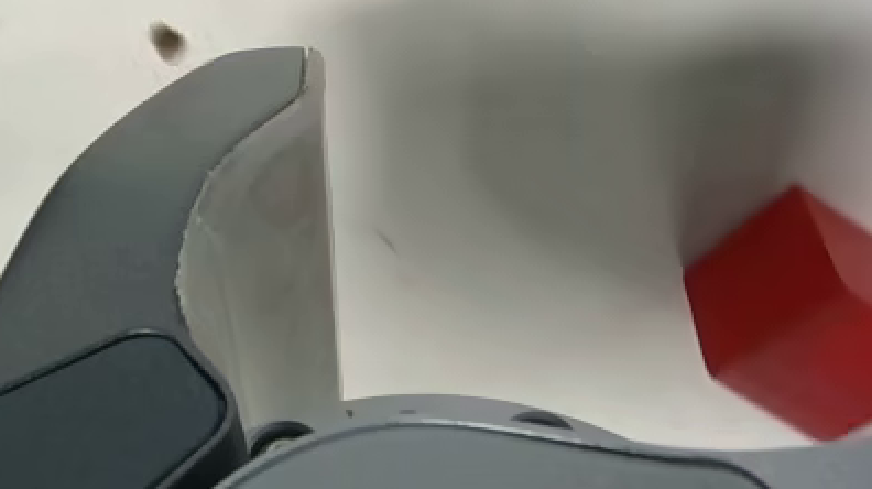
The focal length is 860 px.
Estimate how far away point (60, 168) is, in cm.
26.5
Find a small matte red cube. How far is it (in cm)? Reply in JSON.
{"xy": [811, 313], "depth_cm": 19.4}
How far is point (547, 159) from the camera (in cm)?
23.0
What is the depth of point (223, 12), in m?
0.224
